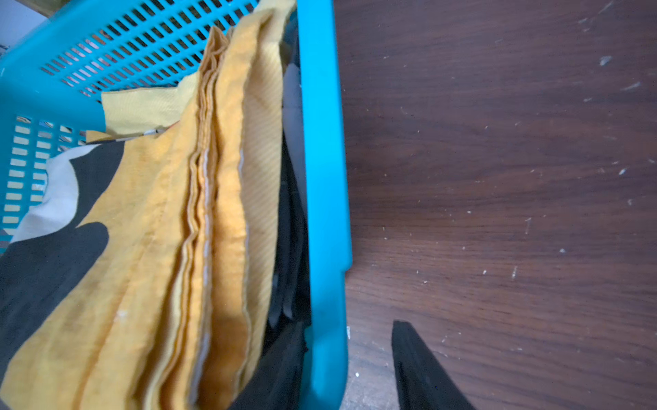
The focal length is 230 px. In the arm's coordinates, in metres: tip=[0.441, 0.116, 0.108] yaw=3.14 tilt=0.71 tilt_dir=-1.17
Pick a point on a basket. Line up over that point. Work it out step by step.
Basket: at (117, 44)
Spot straight below the gripper: (334, 336)
Gap right in the image ≈ -0.198 m
Gap up in the image ≈ 0.193 m
Image right, in the arm's axes = (cos(yaw), sin(yaw)) = (cos(3.14), sin(3.14)) = (-1.000, 0.002)
Image up, in the arm's axes = (-sin(yaw), cos(yaw)) = (-0.002, -1.000)
Move = gap right · image right + gap up · image up = -0.198 · (-1.000, 0.002) + 0.193 · (-0.002, -1.000) = (0.198, -0.193) m
Goal = tip + move = (0.441, 0.116) + (0.198, -0.193) = (0.639, -0.077) m
Distance to move = √(0.198² + (-0.193)²) = 0.277 m
Lined up before moving (within 0.02 m)? 0.277 ≥ 0.02, so no
